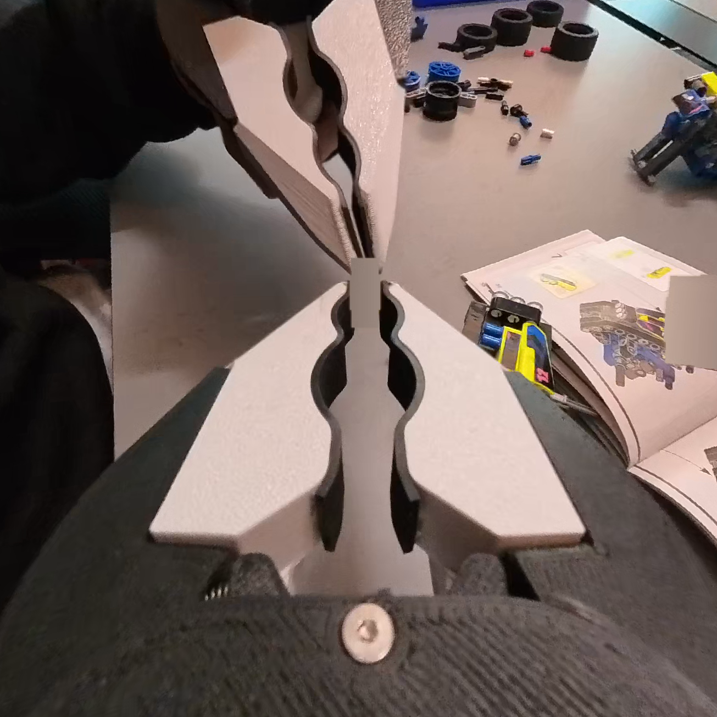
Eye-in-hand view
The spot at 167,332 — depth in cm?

It's roughly 24.6cm from the lens.

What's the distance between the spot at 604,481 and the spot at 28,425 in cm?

Looks like 23.8cm.

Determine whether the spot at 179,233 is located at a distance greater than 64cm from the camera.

no

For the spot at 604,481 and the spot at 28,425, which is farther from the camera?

Probably the spot at 28,425.

